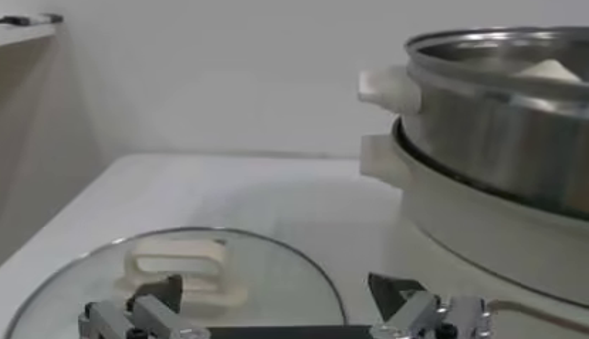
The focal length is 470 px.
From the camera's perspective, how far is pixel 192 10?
0.681m

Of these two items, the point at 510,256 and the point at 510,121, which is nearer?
the point at 510,121

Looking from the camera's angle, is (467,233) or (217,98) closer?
(467,233)

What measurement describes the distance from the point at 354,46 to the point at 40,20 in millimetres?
467

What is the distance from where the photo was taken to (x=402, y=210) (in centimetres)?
41.2

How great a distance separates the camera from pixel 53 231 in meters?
0.523

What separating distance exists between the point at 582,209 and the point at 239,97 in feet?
1.765

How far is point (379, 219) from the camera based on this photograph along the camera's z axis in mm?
573

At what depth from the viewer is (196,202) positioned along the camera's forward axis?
600mm

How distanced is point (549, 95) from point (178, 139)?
59.7 cm

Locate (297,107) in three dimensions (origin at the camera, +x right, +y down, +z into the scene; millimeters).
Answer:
(2, -96, 726)

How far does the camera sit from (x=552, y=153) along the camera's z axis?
0.265 m

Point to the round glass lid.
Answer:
(180, 250)

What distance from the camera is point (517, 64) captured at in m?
0.454

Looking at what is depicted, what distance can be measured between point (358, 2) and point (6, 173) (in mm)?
669

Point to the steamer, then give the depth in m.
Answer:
[561,135], 0.260 m

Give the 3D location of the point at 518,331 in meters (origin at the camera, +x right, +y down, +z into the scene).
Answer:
(0.143, 0.104, 0.312)

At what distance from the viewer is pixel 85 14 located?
2.268 ft
